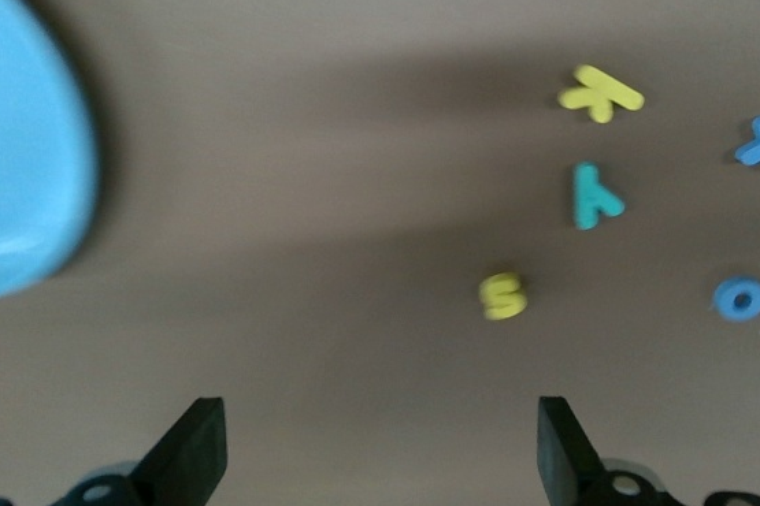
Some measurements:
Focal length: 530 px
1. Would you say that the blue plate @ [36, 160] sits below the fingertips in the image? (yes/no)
no
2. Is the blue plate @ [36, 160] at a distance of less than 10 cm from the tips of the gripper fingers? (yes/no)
no
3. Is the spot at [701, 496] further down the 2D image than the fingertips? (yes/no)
yes
